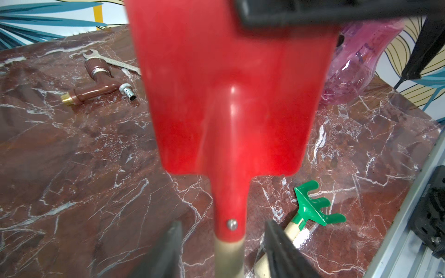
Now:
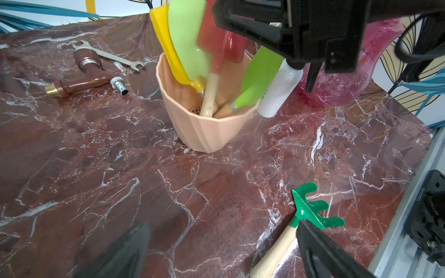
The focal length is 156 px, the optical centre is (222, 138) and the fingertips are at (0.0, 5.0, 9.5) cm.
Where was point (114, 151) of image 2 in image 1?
[125, 154]
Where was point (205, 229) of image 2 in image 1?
[211, 225]
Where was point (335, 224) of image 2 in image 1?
[337, 221]
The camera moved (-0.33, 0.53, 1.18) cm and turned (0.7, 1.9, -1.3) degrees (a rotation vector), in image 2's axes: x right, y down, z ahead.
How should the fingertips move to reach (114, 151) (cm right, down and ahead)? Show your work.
Same point in image 1: (125, 154)
Lens distortion: small
Without the rotation = (125, 154) rotated by (-0.7, -1.9, 1.3) degrees = (117, 154)
Parallax in x = 117 - 114 = 3 px, too small to triangulate
Depth by eye: about 25.2 cm
Right of the camera = (x - centre x) * depth / focal length = (114 - 222) * 25.2 / 156 = -17.4 cm
Down from the camera = (y - centre y) * depth / focal length = (151 - 138) * 25.2 / 156 = 2.1 cm
From the fingertips = (right, down, depth) - fingertips = (-17.4, 2.1, 25.2) - (0.0, 5.0, 9.5) = (-17.4, -2.9, 15.7) cm
Would closing now pinch that exact spot? no
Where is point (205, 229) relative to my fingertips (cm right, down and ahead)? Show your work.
Same point in image 1: (211, 225)
Lens distortion: small
Without the rotation = (211, 225) rotated by (-0.7, -1.9, 1.3) degrees = (204, 227)
Parallax in y = 227 - 229 = -2 px, too small to triangulate
Depth by eye: about 22.9 cm
Right of the camera: about -2.5 cm
Down from the camera: about 12.5 cm
From the fingertips = (right, down, depth) - fingertips = (-2.5, 12.5, 22.9) - (0.0, 5.0, 9.5) = (-2.5, 7.5, 13.4) cm
Would closing now pinch that exact spot? no
